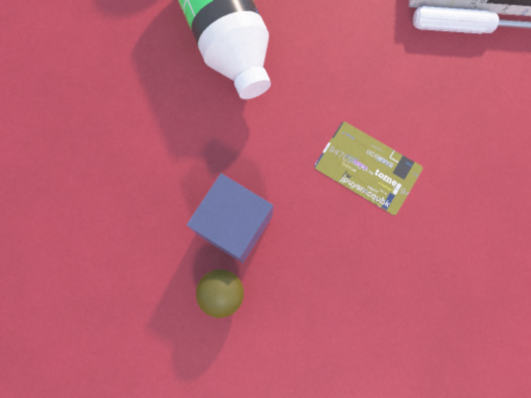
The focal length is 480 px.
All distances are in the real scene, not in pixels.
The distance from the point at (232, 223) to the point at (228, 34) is 160 mm.
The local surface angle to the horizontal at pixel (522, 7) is 90 deg.
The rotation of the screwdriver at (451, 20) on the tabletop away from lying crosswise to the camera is 5 deg.
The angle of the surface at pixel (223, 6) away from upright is 89 deg.
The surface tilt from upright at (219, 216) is 90 deg.
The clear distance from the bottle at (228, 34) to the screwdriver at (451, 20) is 144 mm.
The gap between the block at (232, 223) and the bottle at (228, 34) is 77 mm.
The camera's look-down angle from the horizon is 78 deg.
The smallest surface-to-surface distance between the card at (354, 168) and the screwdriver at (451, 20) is 118 mm.
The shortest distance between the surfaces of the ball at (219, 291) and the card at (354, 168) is 122 mm.
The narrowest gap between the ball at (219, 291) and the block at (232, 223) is 12 mm.
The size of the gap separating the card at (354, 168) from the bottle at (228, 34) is 74 mm.
